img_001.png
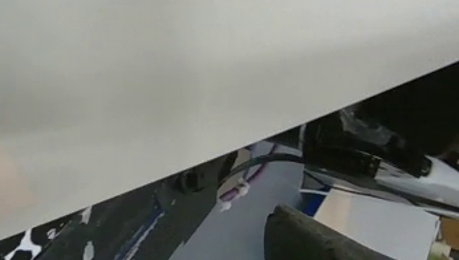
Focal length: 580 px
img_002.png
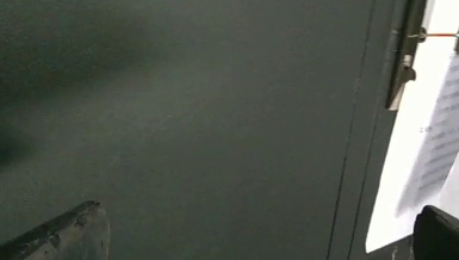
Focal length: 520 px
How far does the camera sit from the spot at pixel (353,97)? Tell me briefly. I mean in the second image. It's roughly 10.0 in from the lens.
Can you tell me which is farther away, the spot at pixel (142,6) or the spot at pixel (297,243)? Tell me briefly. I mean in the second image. That would be the spot at pixel (297,243).
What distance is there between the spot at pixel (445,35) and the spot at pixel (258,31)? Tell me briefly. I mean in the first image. The distance is about 2.7 in.
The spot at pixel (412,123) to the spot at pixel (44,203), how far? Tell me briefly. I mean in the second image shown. roughly 8.1 in
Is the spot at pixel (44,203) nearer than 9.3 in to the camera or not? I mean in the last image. yes
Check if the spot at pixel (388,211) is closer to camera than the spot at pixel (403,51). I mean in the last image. no
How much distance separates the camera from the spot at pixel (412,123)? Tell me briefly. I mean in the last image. The depth is 11.6 in.
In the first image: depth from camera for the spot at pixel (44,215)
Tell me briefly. Roughly 7.6 in from the viewpoint.
